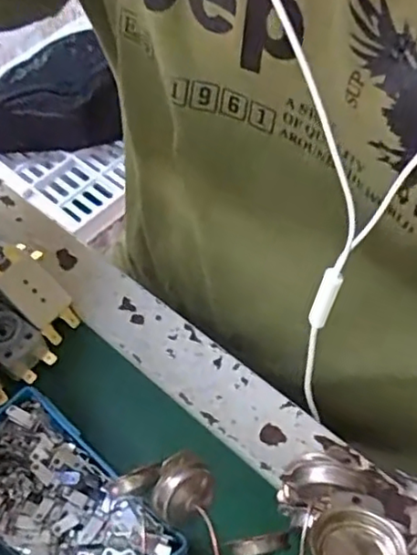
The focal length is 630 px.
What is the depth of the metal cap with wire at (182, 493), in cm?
24.1
